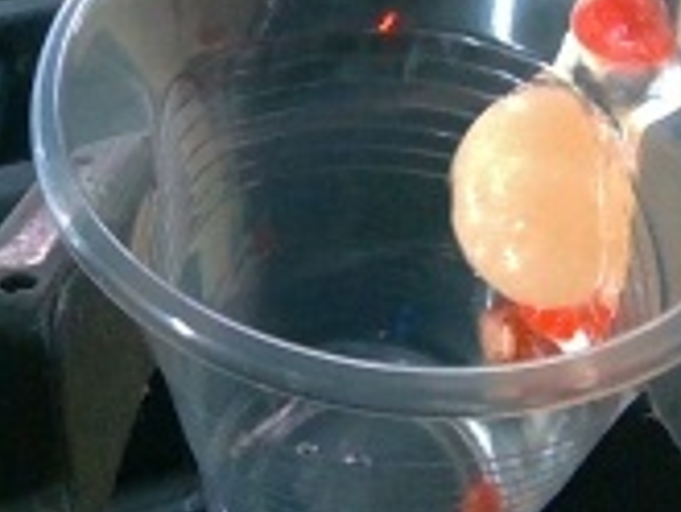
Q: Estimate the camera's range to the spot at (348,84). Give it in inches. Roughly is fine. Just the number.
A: 5
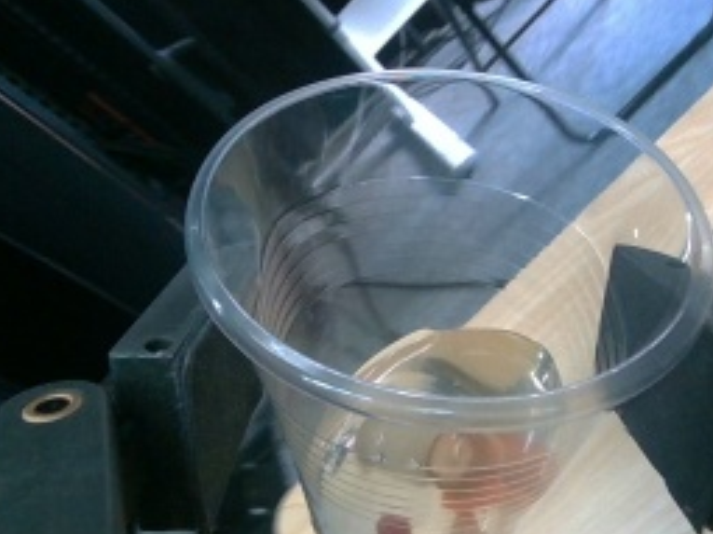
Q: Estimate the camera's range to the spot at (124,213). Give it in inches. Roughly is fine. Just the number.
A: 47
